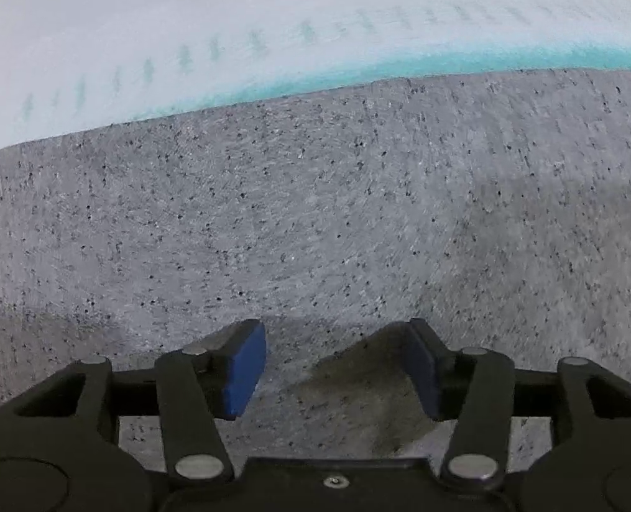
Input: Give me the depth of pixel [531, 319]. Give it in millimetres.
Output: 147 millimetres
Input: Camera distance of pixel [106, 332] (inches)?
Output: 5.5 inches
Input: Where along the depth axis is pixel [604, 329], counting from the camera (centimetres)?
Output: 14.5 centimetres
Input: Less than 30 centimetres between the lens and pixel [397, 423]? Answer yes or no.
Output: Yes
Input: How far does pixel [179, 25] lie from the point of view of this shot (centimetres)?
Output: 20.1 centimetres
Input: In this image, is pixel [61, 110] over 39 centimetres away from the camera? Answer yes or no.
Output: No
